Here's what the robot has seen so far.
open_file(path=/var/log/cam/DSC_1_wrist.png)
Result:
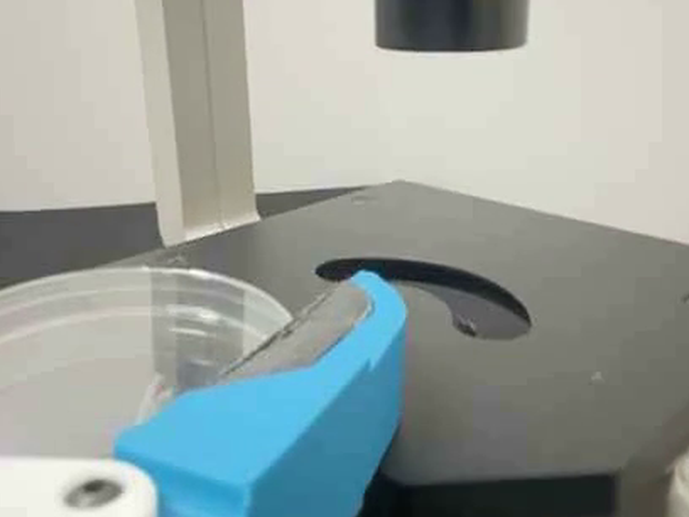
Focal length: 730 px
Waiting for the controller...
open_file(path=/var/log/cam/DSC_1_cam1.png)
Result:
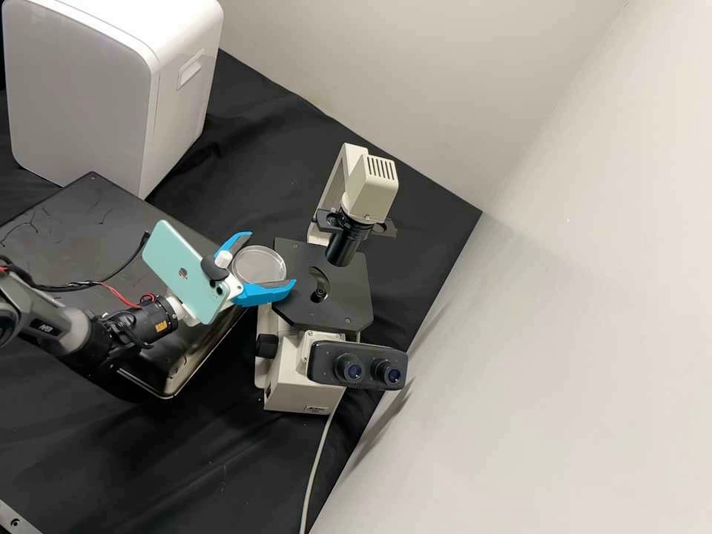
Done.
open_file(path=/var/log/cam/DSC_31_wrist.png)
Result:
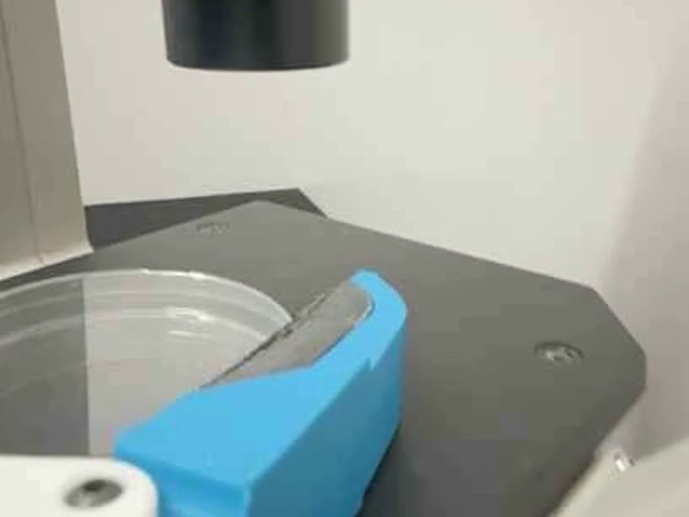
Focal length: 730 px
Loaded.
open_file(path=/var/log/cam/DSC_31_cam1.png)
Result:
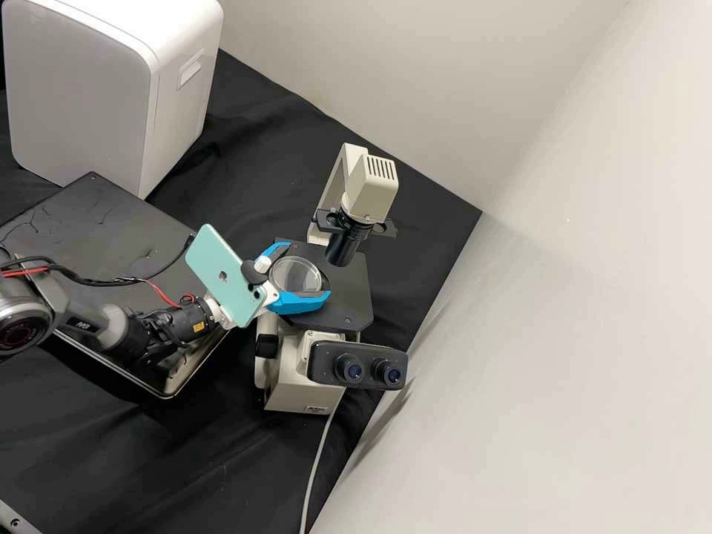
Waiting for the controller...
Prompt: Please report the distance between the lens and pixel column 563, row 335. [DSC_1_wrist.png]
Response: 211 mm

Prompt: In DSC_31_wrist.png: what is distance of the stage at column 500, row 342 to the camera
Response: 209 mm

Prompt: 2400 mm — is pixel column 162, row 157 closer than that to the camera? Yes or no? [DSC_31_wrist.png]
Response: yes

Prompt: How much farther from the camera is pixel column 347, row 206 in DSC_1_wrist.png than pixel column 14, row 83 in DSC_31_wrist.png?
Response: 55 mm

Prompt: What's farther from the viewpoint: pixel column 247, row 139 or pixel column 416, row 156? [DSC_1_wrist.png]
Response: pixel column 416, row 156

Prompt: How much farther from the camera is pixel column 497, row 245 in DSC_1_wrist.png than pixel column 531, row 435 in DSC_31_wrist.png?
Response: 112 mm

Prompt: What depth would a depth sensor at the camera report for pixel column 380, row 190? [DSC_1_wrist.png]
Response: 360 mm

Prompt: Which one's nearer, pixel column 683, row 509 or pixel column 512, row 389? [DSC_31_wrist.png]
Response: pixel column 683, row 509

